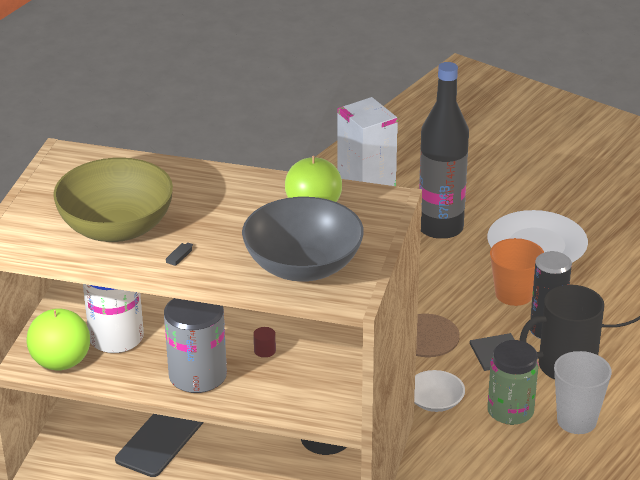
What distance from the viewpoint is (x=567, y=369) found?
2288 mm

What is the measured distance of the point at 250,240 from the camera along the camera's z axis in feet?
6.359

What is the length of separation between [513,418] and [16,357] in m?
0.695

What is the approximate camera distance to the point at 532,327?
2.452m

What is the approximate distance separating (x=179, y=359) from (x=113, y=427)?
308 mm

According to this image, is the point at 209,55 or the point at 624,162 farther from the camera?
the point at 209,55

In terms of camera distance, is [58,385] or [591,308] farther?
[591,308]

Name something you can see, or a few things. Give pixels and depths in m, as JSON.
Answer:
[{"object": "bowl", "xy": [113, 198], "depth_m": 2.049}, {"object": "coaster", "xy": [435, 335], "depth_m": 2.456}]

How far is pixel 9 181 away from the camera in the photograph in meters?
4.477

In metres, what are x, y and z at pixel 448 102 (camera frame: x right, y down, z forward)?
(0.200, -0.214, 2.539)

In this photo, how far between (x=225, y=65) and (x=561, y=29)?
3.536ft

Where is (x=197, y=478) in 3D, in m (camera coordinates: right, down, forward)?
(-0.165, 0.322, 2.198)

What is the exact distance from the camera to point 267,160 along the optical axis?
14.946 feet

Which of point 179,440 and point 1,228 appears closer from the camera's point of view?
point 1,228

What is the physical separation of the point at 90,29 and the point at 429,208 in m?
2.768

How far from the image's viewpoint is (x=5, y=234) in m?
2.004

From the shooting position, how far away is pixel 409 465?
2235 mm

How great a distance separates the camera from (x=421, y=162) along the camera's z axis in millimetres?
2610
